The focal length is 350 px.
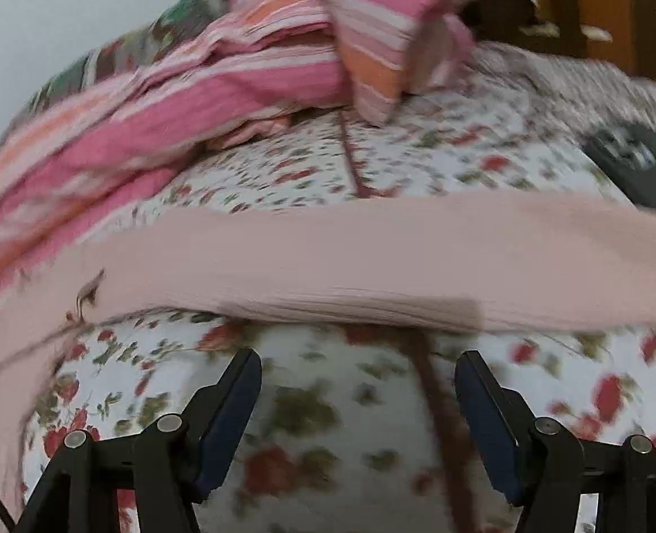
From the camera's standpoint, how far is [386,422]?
10.8cm

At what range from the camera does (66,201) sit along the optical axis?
0.427m

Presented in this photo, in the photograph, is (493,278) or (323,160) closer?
(493,278)

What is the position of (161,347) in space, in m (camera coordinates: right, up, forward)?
(-0.085, -0.040, 0.158)

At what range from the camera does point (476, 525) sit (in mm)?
84

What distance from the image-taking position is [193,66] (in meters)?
0.391

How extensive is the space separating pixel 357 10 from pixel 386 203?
0.796 feet

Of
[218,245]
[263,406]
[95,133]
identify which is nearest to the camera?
[263,406]

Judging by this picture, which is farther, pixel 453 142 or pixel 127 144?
pixel 127 144

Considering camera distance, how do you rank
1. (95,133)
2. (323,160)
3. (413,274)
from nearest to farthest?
(413,274) → (323,160) → (95,133)

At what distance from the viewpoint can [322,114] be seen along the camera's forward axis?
1.520 ft

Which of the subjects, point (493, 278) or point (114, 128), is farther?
point (114, 128)

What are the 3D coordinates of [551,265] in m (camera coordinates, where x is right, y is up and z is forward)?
(0.093, 0.000, 0.124)

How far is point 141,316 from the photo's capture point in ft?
0.631

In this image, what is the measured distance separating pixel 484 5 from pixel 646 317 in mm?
503

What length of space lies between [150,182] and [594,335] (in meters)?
0.518

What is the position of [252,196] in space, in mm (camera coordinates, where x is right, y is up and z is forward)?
(-65, 59, 289)

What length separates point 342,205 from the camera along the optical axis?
0.211m

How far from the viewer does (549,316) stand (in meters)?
0.111

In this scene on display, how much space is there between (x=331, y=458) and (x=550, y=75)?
14.99 inches

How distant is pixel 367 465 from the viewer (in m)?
0.101

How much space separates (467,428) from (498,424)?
0.042m

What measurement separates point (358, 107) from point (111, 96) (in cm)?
36.5
